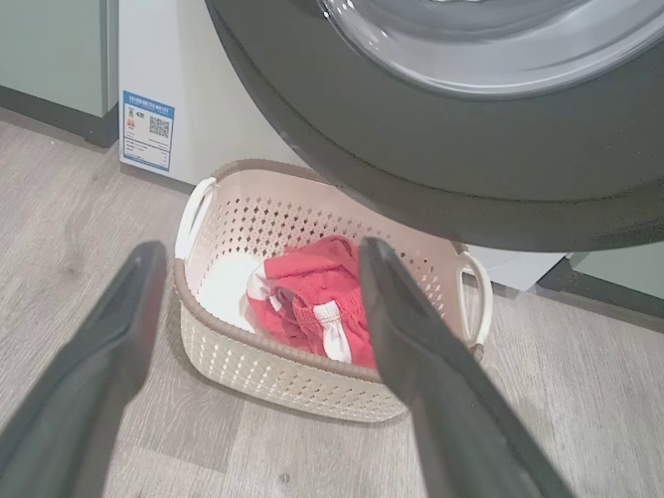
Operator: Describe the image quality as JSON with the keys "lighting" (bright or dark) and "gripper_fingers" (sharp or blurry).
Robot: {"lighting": "bright", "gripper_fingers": "blurry"}
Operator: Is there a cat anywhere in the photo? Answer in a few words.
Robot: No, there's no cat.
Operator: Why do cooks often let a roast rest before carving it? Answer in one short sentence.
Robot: Resting helps the meat keep its juices when it is cut.
Operator: Tell me the distance from the camera to the basket at column 277, row 383. Measure in cm. Roughly is fine.
Robot: 46 centimetres
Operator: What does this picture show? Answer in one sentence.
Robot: A gripper is held over a plastic laundry basket with red and white clothing in it, on a wood-look floor in front of a washing machine with its round door open.
Operator: How far do you reckon the spot at column 245, row 460 is from the point at column 307, row 302? Measure in cm. Roughly is fine.
Robot: 17 centimetres
Operator: From where this photo was taken, how far away is the point at column 307, row 302? Measure in cm. Roughly is fine.
Robot: 49 centimetres
Operator: What's the distance from my viewpoint to the spot at column 573, row 415? Measure in cm. Roughly is fine.
Robot: 66 centimetres
